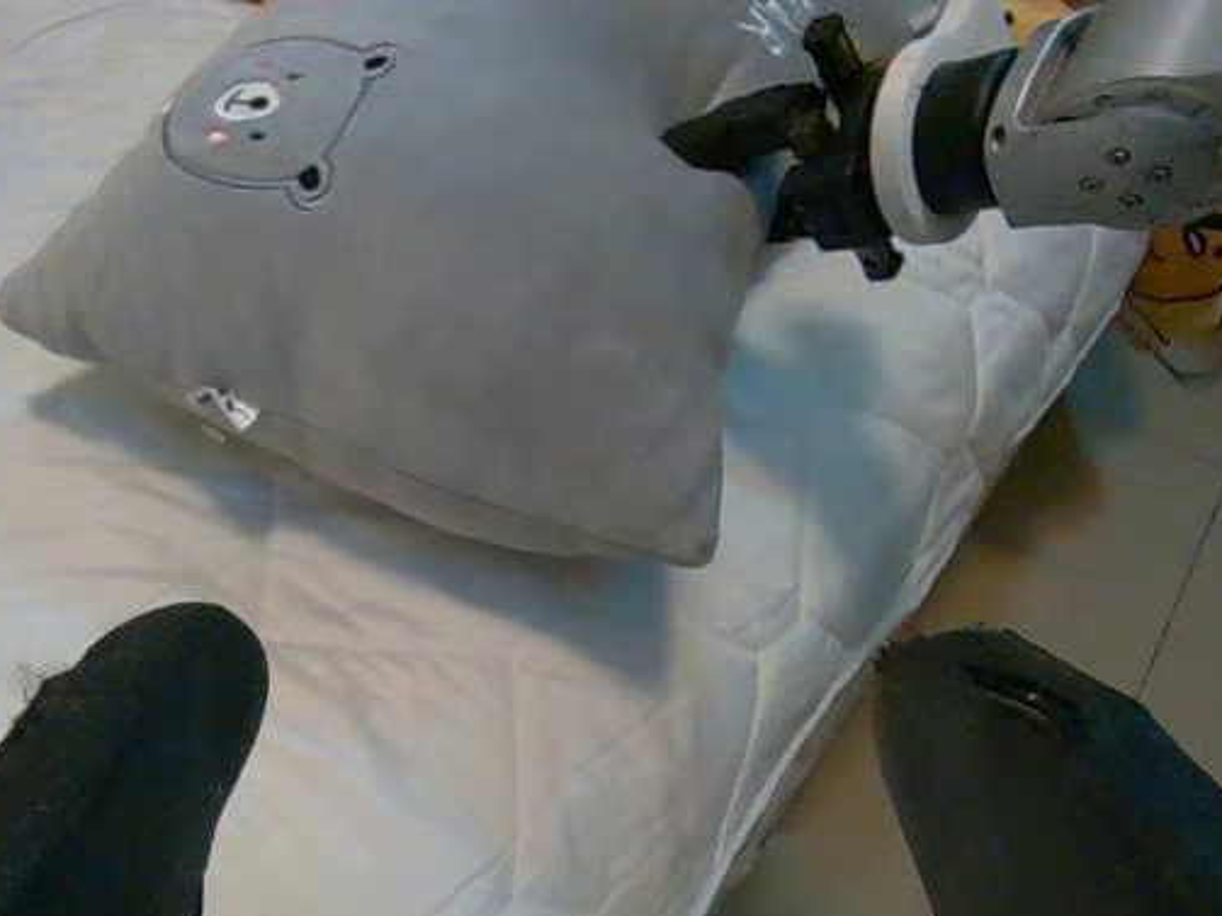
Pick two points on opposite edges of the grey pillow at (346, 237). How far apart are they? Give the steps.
True span ≈ 23.4 cm
Edges: (88, 201), (741, 292)
Apparent span = √((741 - 88)² + (292 - 201)²) = 659 px
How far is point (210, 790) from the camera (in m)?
0.09
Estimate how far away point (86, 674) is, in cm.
8.2
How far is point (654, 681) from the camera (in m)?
0.38
